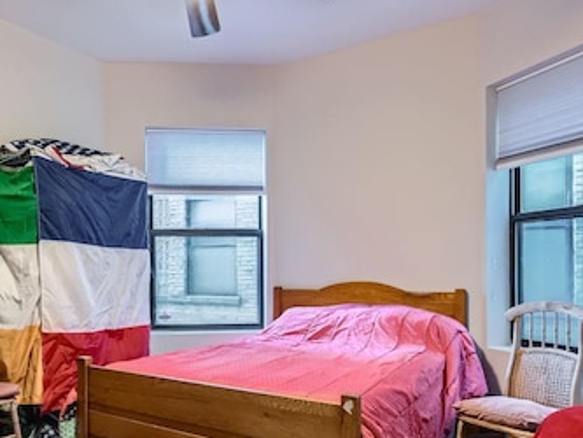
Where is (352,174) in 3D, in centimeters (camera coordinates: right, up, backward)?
(45, 33, -397)

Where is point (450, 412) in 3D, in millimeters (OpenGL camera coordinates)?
(877, -1092, -2784)

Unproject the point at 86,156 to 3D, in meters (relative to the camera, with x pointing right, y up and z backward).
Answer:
(-1.43, 0.42, -3.34)

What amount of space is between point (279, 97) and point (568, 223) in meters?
2.32

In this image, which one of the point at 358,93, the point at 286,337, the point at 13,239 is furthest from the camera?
the point at 358,93

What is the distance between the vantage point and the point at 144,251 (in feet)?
11.8

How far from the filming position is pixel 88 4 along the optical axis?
318 centimetres

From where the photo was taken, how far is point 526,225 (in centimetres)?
347

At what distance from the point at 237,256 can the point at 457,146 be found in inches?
75.5

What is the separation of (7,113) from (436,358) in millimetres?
3209

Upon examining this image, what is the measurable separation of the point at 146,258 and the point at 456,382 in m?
2.27

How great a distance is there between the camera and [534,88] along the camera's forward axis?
333 centimetres

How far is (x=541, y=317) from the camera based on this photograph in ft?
10.00

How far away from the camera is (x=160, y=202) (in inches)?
165

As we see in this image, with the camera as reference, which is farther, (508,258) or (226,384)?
(508,258)

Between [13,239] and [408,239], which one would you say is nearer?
[13,239]

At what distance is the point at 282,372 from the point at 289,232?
1.92 metres

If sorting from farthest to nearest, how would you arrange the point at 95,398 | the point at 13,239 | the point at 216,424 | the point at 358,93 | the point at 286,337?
the point at 358,93 → the point at 286,337 → the point at 13,239 → the point at 95,398 → the point at 216,424

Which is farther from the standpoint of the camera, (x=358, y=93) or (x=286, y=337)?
(x=358, y=93)

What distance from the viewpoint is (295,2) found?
3.30 meters

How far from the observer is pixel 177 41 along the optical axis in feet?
12.3

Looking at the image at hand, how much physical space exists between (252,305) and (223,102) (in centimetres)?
174

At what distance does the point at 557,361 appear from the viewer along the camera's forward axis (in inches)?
107
